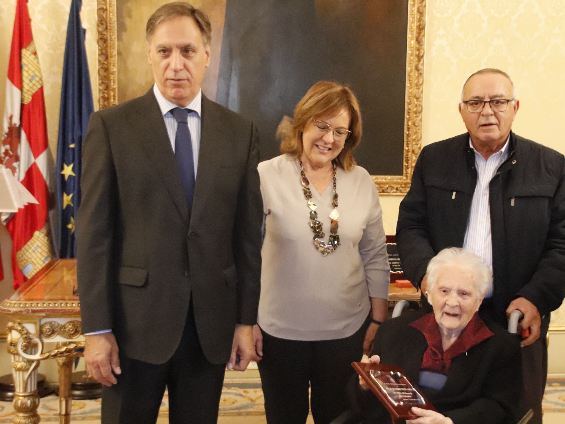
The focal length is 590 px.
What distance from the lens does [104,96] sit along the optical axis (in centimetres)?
404

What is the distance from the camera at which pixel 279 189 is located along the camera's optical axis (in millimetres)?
2474

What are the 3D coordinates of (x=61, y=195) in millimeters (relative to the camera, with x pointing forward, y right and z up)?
(3882, -1442, 108)

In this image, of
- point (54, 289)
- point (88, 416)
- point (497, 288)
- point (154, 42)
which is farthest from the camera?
point (88, 416)

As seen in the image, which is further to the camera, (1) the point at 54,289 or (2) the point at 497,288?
(1) the point at 54,289

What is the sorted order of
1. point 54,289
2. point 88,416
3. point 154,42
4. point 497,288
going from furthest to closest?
point 88,416
point 54,289
point 497,288
point 154,42

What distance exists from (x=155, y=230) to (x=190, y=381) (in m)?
0.52

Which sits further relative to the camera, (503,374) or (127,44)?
(127,44)

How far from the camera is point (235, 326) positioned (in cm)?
201

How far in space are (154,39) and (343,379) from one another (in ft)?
4.89

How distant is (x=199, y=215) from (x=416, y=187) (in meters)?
1.19

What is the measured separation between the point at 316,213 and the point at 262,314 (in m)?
0.48

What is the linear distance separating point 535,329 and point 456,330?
1.21 feet

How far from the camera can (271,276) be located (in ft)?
8.09

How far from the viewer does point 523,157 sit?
2.43 meters

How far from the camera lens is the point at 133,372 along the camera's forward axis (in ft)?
6.20

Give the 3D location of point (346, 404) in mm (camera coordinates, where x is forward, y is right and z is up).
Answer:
(2437, 267, -801)

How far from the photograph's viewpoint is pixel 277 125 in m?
4.20

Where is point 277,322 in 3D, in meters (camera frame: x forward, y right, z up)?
(2.41, -0.02, -0.45)

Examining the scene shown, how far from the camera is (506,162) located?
2.40 m

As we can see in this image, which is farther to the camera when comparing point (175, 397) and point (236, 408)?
point (236, 408)

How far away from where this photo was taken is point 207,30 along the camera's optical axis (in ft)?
6.39

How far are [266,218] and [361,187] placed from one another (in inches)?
17.4
